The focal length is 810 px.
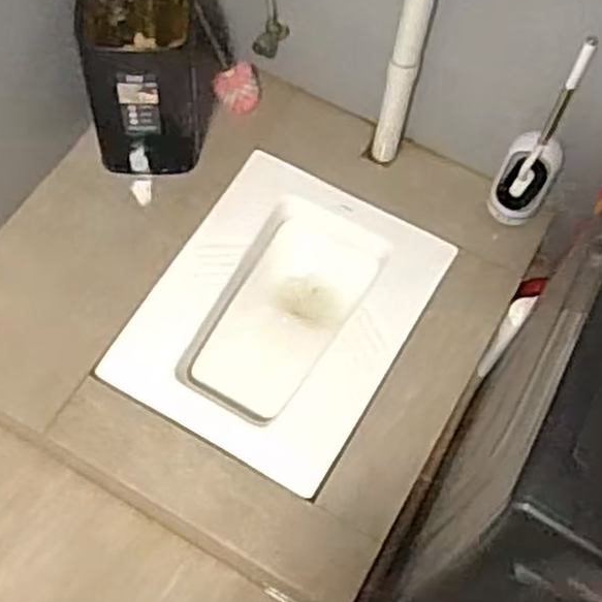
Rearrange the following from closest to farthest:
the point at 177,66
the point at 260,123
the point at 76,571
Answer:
the point at 76,571 < the point at 177,66 < the point at 260,123

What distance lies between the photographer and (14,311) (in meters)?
1.533

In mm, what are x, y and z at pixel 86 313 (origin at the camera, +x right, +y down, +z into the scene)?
(-428, 25, 1596)

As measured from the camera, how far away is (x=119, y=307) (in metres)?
1.617

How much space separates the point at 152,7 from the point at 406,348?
2.577 ft

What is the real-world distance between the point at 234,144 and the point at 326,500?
81.6 centimetres

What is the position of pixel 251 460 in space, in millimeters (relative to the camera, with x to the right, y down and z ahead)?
(-86, 272, 1370)

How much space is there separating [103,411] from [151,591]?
1.069ft

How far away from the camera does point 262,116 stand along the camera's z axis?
180.4 cm

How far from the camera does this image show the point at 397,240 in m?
1.618

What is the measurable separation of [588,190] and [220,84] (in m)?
0.760

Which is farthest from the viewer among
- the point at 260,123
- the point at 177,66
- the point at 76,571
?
the point at 260,123

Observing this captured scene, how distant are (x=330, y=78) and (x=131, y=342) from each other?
70.7 cm

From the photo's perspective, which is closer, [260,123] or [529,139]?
[529,139]

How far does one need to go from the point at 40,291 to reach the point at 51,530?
452mm

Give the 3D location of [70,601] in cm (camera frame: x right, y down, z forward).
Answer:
(-40.2, 52.4, 138.5)

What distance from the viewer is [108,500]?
146.7 centimetres

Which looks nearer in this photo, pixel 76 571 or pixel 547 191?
pixel 76 571

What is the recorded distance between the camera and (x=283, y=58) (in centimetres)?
173.4

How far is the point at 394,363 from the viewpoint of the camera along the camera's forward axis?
146.7 centimetres

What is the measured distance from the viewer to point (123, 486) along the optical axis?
1.354 m

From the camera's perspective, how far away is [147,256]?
163.8 centimetres
